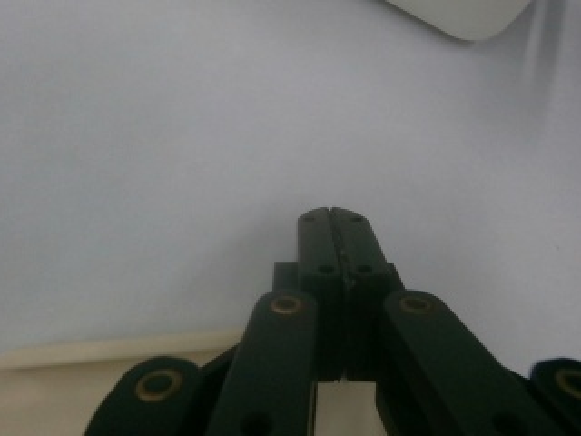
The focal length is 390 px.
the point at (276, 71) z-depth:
5.5 inches
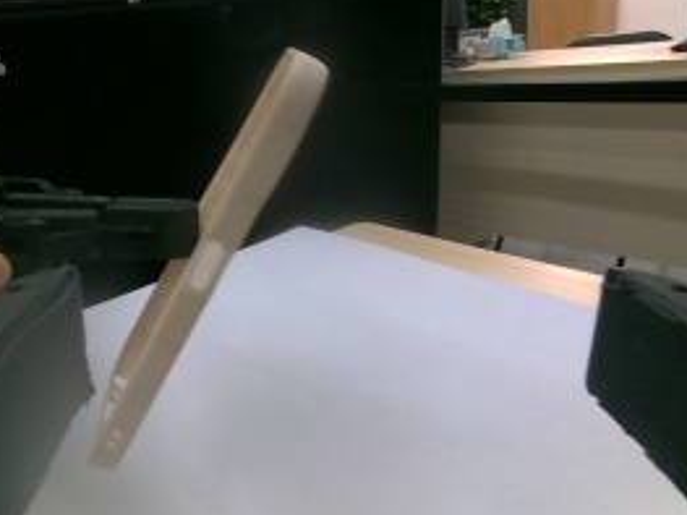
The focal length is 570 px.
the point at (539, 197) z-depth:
65.7 inches
